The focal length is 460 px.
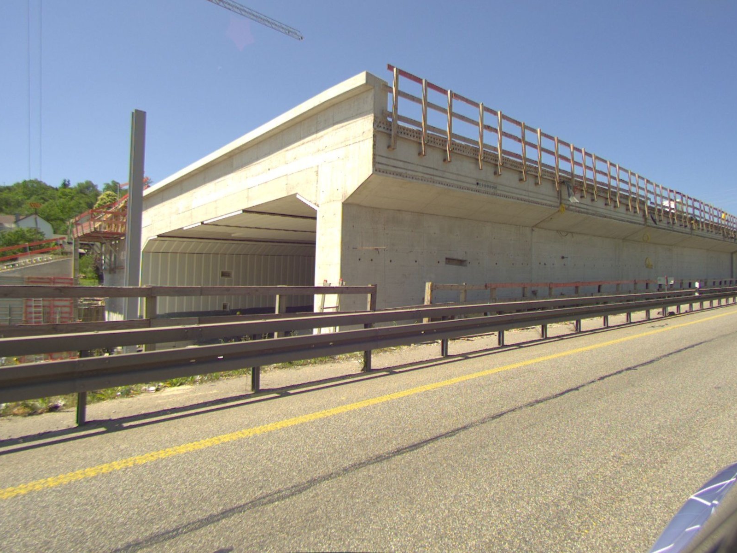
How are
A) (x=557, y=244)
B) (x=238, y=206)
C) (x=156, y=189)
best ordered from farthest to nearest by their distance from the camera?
1. (x=156, y=189)
2. (x=557, y=244)
3. (x=238, y=206)

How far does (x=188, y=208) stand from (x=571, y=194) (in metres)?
15.7

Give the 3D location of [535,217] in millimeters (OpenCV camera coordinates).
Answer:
(6463, -2200, 18233)

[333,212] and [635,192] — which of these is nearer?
[333,212]

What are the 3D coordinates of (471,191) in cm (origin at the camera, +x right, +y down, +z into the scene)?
(311, -248, 1411)

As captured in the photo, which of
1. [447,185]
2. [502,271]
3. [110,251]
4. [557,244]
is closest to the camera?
[447,185]

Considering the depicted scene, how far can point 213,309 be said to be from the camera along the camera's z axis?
27013 mm

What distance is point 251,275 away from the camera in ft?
94.5

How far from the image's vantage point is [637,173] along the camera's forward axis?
23939 mm

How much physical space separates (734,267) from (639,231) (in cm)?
2811

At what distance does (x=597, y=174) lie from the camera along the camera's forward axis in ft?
66.7

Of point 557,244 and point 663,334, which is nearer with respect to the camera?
point 663,334

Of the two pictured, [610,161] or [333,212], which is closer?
[333,212]

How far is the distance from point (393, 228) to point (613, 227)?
1542cm

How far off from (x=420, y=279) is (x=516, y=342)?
433cm

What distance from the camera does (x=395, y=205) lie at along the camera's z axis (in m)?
13.2

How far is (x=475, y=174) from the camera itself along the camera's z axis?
560 inches

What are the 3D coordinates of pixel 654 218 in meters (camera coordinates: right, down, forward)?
(15.56, -3.04, 26.07)

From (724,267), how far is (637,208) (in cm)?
2645

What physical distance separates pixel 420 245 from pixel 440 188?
184 centimetres

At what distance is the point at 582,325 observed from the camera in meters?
14.0

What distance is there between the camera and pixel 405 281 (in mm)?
13663

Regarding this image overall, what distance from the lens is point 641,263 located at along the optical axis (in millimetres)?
27898
